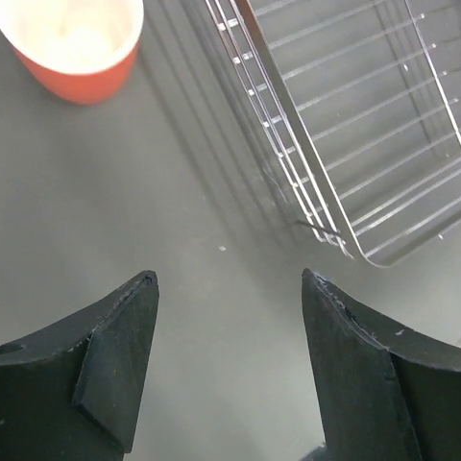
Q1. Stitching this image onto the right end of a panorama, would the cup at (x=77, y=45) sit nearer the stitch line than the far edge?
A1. Yes.

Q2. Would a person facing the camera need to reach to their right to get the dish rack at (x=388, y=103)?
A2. No.

